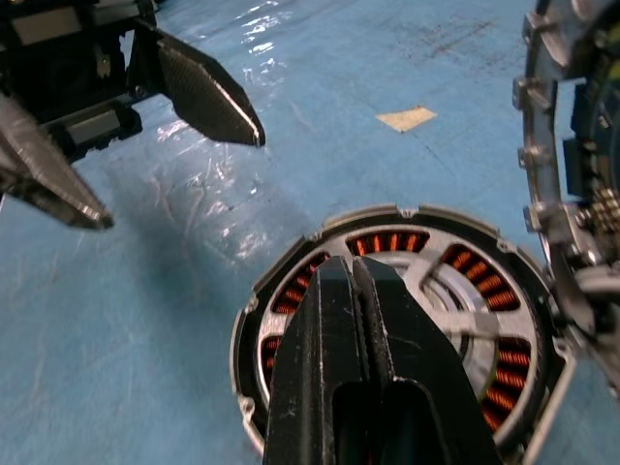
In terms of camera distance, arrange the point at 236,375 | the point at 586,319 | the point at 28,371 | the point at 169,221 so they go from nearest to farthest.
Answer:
1. the point at 586,319
2. the point at 236,375
3. the point at 28,371
4. the point at 169,221

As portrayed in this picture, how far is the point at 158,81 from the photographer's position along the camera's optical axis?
142 millimetres

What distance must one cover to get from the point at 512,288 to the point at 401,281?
0.150ft

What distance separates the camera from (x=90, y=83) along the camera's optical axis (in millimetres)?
137

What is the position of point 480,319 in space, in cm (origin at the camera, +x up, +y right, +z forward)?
(-2.3, 4.7, 10.4)

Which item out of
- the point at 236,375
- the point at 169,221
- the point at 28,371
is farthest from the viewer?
the point at 169,221

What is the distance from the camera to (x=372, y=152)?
0.733 ft

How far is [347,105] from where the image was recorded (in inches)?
10.50

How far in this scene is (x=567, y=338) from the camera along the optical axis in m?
0.093

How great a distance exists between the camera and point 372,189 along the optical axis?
0.202 metres

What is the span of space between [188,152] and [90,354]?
0.160 m

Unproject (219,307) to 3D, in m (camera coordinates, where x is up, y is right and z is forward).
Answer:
(-0.034, -0.040, 0.179)

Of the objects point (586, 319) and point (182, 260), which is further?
point (182, 260)

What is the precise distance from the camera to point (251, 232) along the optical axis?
8.19 inches

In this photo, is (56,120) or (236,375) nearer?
(236,375)

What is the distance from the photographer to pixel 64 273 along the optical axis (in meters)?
0.234

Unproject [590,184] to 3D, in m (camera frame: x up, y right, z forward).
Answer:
(0.012, 0.066, 0.088)

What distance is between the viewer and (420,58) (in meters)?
0.282

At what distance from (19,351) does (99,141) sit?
0.133m

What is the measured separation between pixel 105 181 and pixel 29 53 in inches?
7.82

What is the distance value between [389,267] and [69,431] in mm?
157

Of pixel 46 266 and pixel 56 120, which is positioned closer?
pixel 56 120

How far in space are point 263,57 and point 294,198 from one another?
0.227 meters
